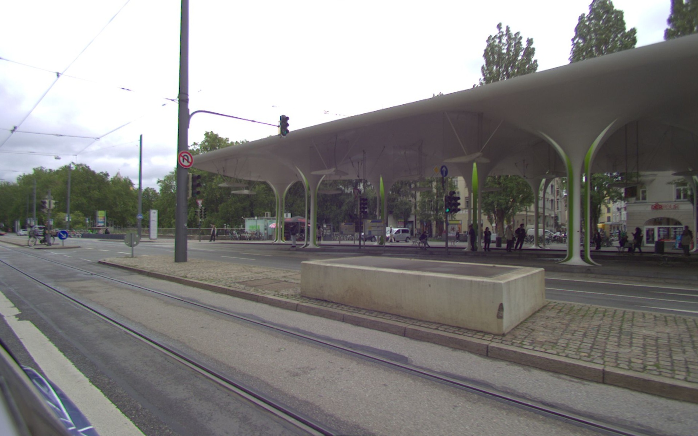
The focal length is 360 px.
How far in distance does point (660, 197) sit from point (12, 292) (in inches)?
2048

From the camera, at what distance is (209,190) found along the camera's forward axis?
77662 millimetres

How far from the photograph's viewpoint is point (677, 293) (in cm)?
835

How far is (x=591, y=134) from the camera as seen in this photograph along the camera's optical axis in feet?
47.4

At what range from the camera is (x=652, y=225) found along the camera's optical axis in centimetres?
4812

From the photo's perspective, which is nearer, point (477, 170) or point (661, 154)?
point (477, 170)

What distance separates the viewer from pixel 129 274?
11.0 meters

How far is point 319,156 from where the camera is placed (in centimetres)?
2142

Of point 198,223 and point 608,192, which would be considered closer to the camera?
point 608,192

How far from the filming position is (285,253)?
23887 mm

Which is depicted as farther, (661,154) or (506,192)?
(506,192)

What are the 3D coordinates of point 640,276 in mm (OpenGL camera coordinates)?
(9984, -1955, -12191)

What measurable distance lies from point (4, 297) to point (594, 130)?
18.9 m

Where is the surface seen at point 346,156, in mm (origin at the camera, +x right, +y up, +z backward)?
(185, 4050, -24923)

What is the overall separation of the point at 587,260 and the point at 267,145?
1702cm

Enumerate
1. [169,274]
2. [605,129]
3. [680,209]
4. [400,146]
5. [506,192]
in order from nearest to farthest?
1. [169,274]
2. [605,129]
3. [400,146]
4. [680,209]
5. [506,192]

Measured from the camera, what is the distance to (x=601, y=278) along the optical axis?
11.4m

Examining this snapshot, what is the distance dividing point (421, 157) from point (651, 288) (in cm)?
1897

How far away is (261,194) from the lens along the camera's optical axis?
236 ft

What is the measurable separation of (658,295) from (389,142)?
59.4 feet

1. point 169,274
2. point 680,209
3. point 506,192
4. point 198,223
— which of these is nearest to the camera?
point 169,274

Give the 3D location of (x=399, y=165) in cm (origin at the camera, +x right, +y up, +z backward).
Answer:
(466, 415, -3009)

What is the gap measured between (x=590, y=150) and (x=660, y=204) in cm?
3344
